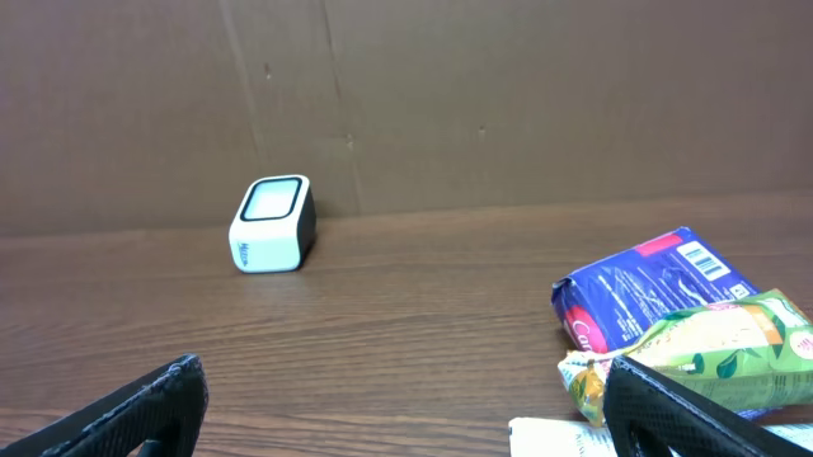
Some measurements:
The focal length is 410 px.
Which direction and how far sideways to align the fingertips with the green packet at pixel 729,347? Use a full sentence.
Lining my fingers up with the green packet at pixel 729,347 takes a sideways move of 0.175 metres to the right.

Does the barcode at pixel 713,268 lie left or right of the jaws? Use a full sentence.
To center on the barcode at pixel 713,268, the arm must translate right.

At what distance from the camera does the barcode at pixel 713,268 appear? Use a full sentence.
The distance between the lens and the barcode at pixel 713,268 is 0.296 metres.

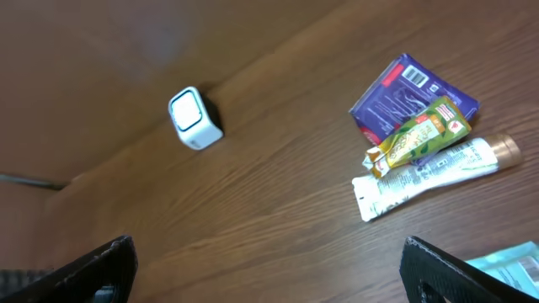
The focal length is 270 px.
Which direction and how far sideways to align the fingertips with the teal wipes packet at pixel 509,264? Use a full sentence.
Lining my fingers up with the teal wipes packet at pixel 509,264 takes a sideways move of 0.274 metres to the right.

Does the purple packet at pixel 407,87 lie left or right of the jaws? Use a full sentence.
To center on the purple packet at pixel 407,87, the arm must translate right.

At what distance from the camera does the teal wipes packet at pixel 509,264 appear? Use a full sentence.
The distance between the lens and the teal wipes packet at pixel 509,264 is 0.308 metres.

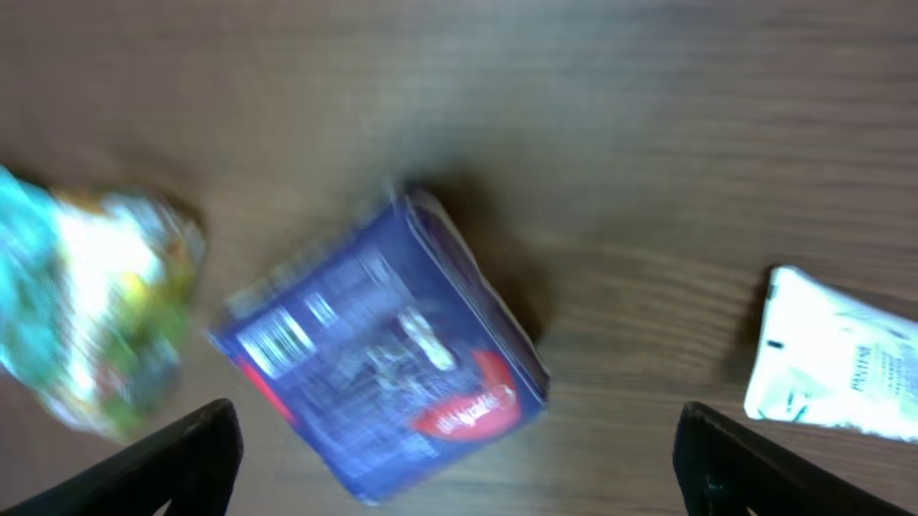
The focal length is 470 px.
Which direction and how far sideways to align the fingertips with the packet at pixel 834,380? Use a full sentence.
Lining my fingers up with the packet at pixel 834,380 takes a sideways move of 0.197 metres to the right.

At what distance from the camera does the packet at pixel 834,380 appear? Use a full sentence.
The distance between the lens and the packet at pixel 834,380 is 0.241 metres.

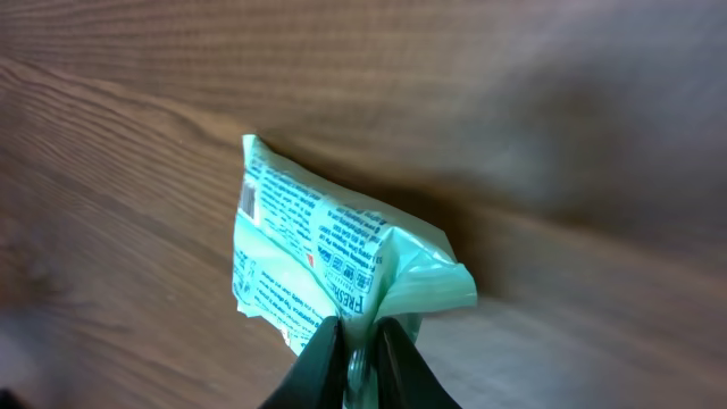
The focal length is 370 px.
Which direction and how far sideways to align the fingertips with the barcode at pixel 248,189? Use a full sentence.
Lining my fingers up with the barcode at pixel 248,189 takes a sideways move of 0.048 metres to the left.

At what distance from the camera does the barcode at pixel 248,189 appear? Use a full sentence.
The distance between the lens and the barcode at pixel 248,189 is 0.156 metres.

